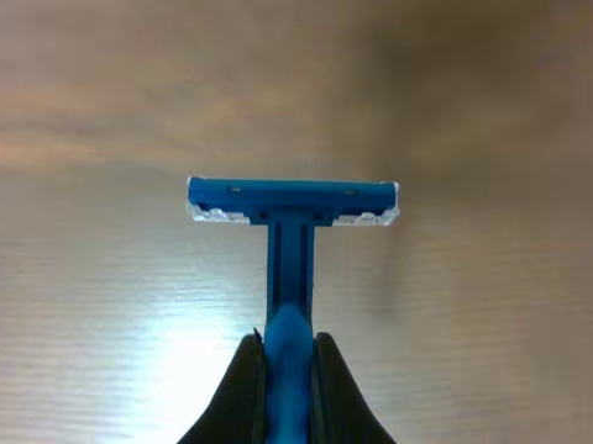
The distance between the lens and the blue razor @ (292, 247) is 83mm.
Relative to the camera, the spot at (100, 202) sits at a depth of 200mm.
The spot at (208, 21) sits 185mm from the camera.
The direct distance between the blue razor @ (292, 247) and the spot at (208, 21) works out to 147mm.
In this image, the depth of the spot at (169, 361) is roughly 206mm.
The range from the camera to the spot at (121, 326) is 206mm.
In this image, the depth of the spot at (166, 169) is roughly 194mm.
